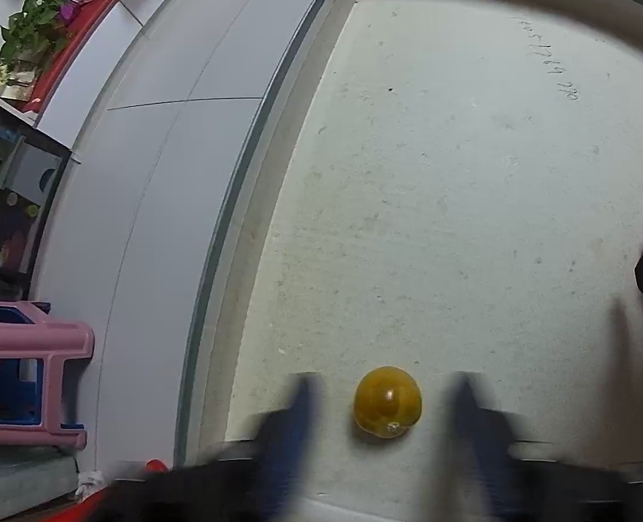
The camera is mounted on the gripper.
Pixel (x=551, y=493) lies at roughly 0.051 meters from the camera.
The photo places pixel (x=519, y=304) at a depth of 0.119 meters.
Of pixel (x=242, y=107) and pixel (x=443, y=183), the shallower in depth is pixel (x=443, y=183).
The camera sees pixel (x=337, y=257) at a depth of 0.140 meters.
